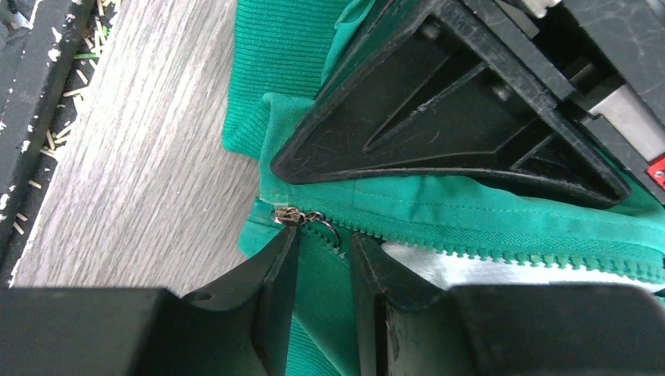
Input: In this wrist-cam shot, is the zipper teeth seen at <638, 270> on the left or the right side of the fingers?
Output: right
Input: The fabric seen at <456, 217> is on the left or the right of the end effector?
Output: Right for the fabric seen at <456, 217>.
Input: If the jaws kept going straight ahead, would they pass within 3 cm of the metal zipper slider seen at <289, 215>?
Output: Yes
